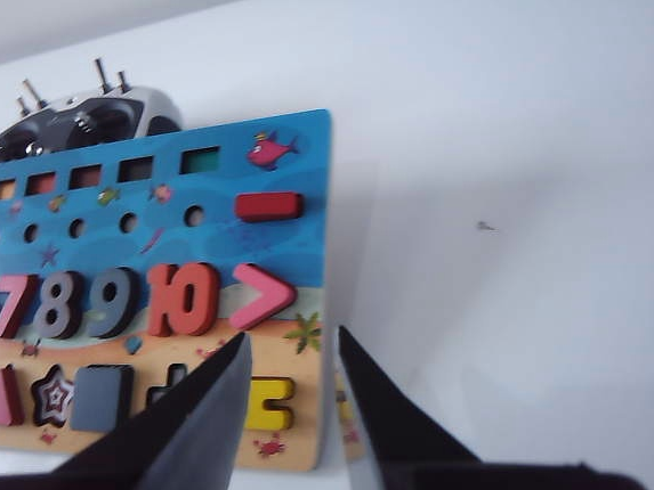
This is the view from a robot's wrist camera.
[request] For this image, determine the depth of the radio controller at <77, 123>. Answer in cm. Tell me briefly.
[reply] From the lens, the radio controller at <77, 123> is about 37.5 centimeters away.
[request] For this image, determine the depth of the point at <308, 72>. Answer in cm. Tell me briefly.
[reply] From the lens, the point at <308, 72> is about 43.0 centimeters away.
[request] For this image, determine the depth of the point at <582, 446>. Answer in cm. Tell me briefly.
[reply] From the lens, the point at <582, 446> is about 21.5 centimeters away.
[request] For this image, determine the depth of the point at <313, 418>. Answer in cm. Tell me briefly.
[reply] From the lens, the point at <313, 418> is about 24.2 centimeters away.
[request] For this image, determine the depth of the point at <598, 79>. Answer in cm. Tell me briefly.
[reply] From the lens, the point at <598, 79> is about 32.1 centimeters away.
[request] For this image, determine the depth of the point at <590, 254>. Answer in cm. Tell me briefly.
[reply] From the lens, the point at <590, 254> is about 25.9 centimeters away.
[request] How far from the camera would you say the point at <580, 211> is in cm? Tell me briefly.
[reply] In camera coordinates, the point at <580, 211> has a depth of 27.4 centimeters.
[request] Could you estimate how far the point at <417, 195> is from the camera in cm? Tell me briefly.
[reply] From where the picture was taken, the point at <417, 195> is about 31.7 centimeters away.
